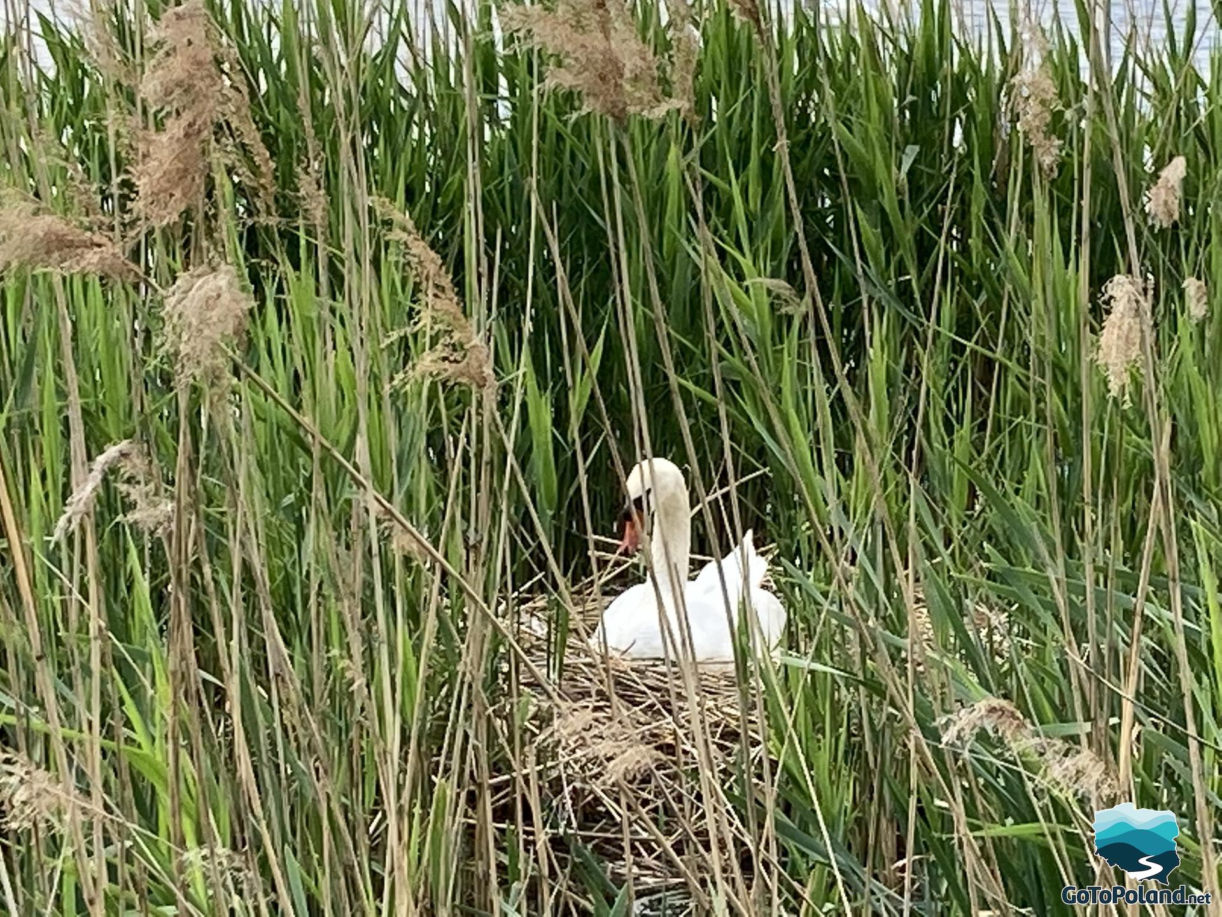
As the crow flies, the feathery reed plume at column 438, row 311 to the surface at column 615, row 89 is 0.36 meters.
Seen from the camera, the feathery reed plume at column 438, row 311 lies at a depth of 3.58 meters.
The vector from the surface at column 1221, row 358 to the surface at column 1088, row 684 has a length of 1.40 meters.
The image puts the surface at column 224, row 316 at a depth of 3.35 meters.
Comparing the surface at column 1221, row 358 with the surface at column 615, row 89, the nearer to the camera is the surface at column 615, row 89.
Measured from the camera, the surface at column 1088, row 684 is 4.08 meters away.
